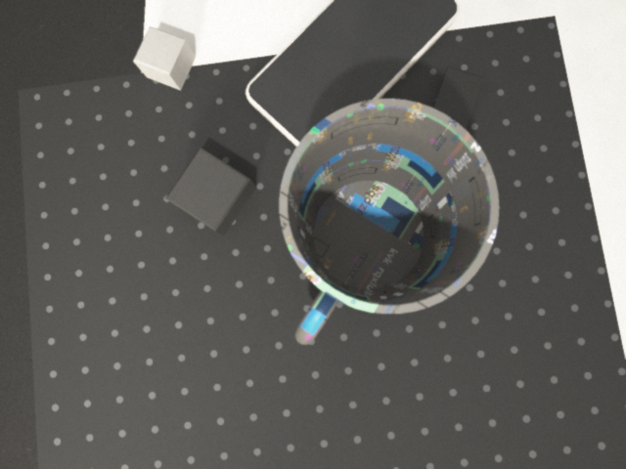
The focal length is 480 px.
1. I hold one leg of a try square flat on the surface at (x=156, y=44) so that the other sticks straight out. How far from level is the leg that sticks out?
90°.
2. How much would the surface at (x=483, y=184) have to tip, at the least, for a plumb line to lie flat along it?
2°.
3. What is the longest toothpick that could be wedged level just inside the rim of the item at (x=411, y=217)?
9 centimetres.
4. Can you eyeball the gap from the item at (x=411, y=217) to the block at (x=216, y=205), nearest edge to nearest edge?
4 centimetres.
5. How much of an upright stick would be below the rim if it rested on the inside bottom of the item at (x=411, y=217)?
11 centimetres.
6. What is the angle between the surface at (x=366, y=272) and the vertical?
90°.
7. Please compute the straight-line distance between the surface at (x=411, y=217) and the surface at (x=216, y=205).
12 centimetres.
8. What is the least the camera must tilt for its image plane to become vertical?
83°.
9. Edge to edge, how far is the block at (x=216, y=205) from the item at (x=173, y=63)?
5 centimetres.
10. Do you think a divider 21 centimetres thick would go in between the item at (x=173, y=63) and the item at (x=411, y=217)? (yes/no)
No.
